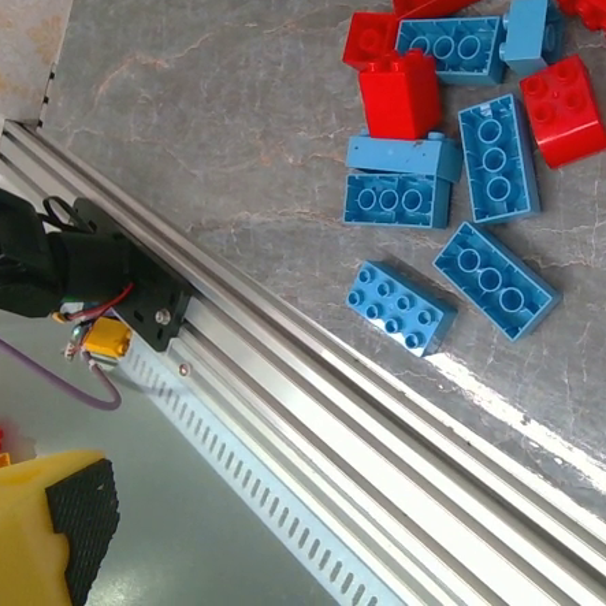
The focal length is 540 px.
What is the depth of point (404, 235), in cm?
34.2
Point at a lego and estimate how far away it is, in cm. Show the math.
Location: (480, 155)
Edges: (488, 102), (508, 221)
Size in pixels = sqrt((508 - 488)^2 + (221 - 102)^2) = 121 px
True size: about 6.7 cm
Distance from the camera = focal length * true size / size in pixels = 540 * 6.7 / 121 = 29.9 cm
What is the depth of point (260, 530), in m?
0.41
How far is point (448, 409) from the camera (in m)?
0.32
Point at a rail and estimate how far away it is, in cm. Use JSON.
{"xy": [344, 401], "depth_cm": 37.0}
